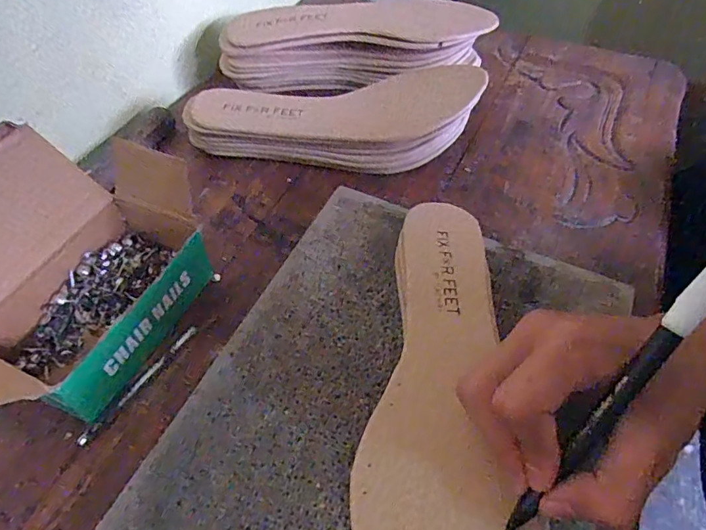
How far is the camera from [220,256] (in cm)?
35.7

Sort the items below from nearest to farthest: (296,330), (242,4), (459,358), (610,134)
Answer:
(459,358) → (296,330) → (610,134) → (242,4)

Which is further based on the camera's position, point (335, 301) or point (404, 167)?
point (404, 167)

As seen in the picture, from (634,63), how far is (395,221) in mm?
386

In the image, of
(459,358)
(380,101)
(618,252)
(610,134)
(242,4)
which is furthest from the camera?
(242,4)

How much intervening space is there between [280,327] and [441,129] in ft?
0.65

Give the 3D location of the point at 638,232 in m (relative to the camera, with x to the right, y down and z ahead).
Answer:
(0.221, -0.025, 0.369)

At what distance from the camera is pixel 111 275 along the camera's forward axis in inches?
12.40

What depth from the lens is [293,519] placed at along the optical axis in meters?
0.24

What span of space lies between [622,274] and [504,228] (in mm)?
89

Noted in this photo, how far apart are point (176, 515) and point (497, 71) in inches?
19.26

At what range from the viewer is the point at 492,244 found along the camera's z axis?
0.34m

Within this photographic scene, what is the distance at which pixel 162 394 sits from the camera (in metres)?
0.29

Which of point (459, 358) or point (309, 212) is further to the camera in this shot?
point (309, 212)

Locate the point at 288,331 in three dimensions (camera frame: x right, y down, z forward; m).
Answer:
(-0.039, 0.041, 0.299)

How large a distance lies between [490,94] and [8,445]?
0.47 metres

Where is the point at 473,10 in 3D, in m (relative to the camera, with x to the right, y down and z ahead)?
(0.111, -0.235, 0.440)

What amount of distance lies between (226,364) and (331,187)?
7.08 inches

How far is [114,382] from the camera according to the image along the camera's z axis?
0.916 ft

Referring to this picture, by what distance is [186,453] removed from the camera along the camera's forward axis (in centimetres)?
25.5

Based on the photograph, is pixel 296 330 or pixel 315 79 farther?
pixel 315 79

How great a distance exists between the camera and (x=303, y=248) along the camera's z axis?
13.33 inches

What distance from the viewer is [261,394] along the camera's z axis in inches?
10.82
